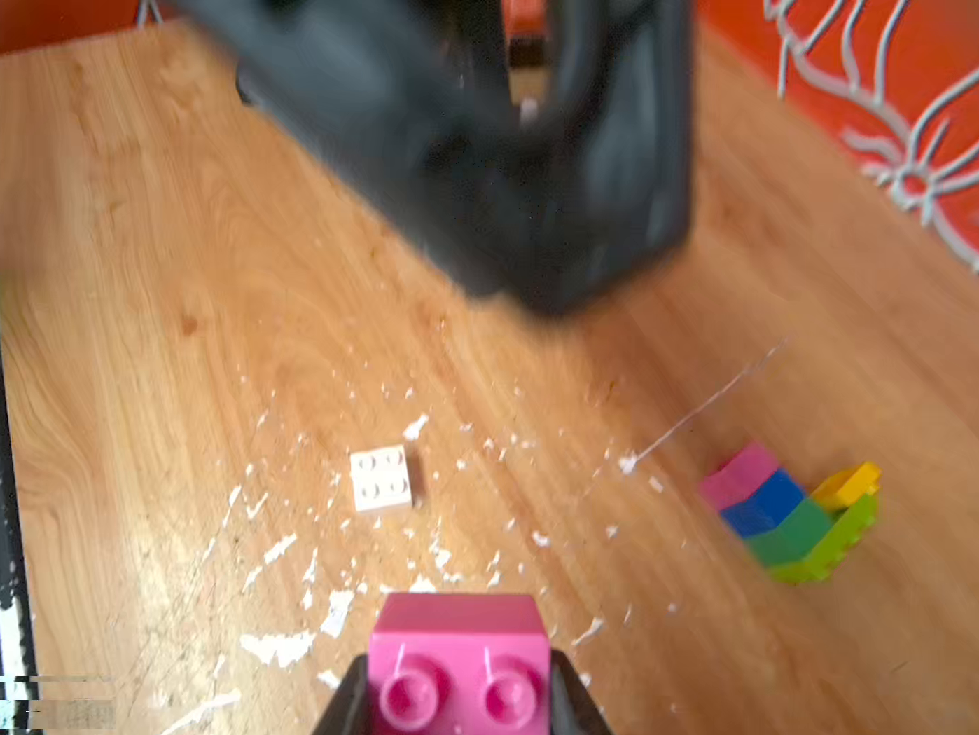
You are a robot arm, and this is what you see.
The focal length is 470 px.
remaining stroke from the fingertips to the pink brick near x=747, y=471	0.200 m
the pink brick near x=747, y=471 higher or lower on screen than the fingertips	higher
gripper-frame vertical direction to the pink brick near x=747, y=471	down
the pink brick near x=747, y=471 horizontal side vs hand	right
